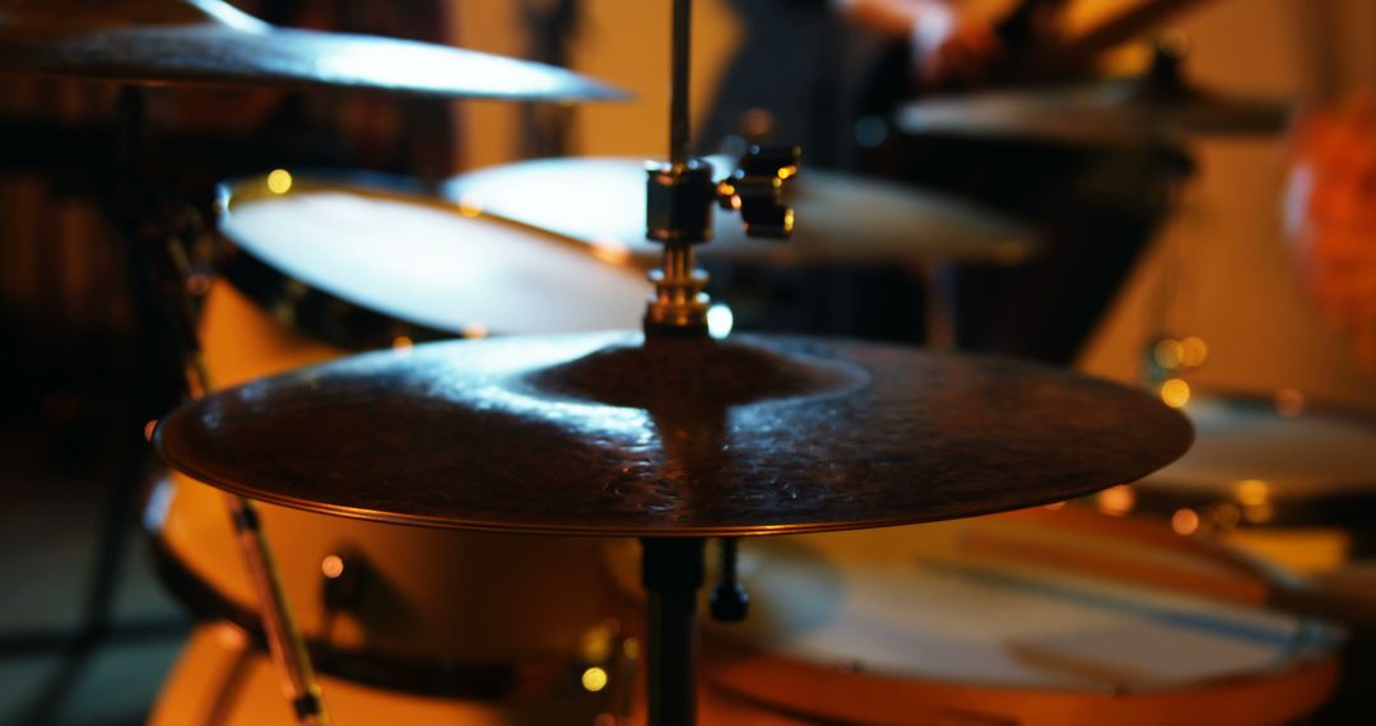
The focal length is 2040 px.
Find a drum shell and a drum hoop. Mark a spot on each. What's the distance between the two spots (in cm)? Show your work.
Drum shell: pixel (396, 561), depth ≈ 112.9 cm
Drum hoop: pixel (319, 301), depth ≈ 112.5 cm
Gap across the image ≈ 15.0 cm
Depth gap = 112.9 - 112.5 = 0.4 cm
Straight-line distance = sqrt(gap across the image^2 + depth gap^2) = sqrt(15.0^2 + 0.4^2) = 15.0 cm
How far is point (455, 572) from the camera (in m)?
1.128
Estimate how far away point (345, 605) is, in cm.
113.8
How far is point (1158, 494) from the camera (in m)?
1.301
